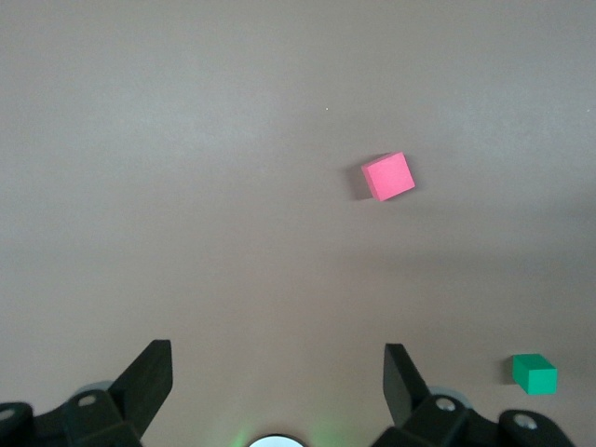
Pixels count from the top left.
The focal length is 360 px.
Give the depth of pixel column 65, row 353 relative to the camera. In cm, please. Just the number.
69.4
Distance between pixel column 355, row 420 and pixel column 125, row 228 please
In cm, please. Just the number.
57.2
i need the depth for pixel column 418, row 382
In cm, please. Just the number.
11.9
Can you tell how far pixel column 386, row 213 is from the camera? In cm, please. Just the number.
63.3
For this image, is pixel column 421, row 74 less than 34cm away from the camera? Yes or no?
no
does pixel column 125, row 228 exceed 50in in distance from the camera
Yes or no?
no
